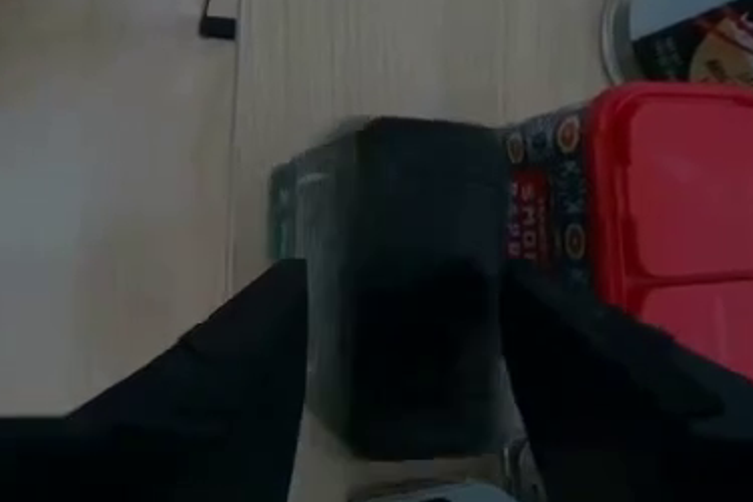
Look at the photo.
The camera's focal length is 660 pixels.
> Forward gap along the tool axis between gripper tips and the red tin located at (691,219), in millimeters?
30
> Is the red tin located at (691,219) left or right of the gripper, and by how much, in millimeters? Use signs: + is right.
64
